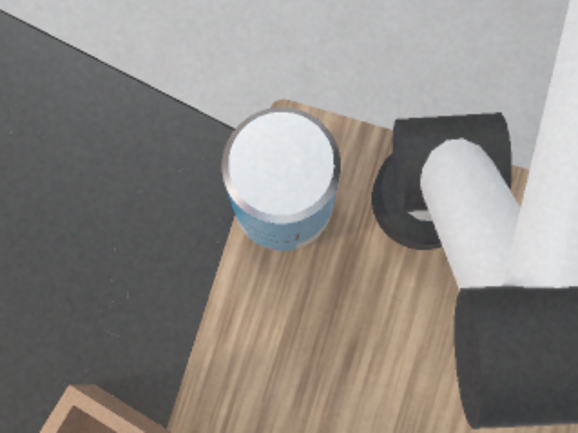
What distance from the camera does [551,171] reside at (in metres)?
0.392

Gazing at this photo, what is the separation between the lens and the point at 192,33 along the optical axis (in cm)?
158.9

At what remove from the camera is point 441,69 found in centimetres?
157.7

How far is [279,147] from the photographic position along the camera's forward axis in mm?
540

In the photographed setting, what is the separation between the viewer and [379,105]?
5.143 feet

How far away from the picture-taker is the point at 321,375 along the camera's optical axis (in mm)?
639

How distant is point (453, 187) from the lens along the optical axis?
0.473 m

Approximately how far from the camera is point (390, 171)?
626 millimetres

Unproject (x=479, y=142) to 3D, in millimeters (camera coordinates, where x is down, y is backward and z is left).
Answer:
(-39, -522, -100)

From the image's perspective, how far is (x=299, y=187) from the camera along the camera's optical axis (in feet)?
1.759
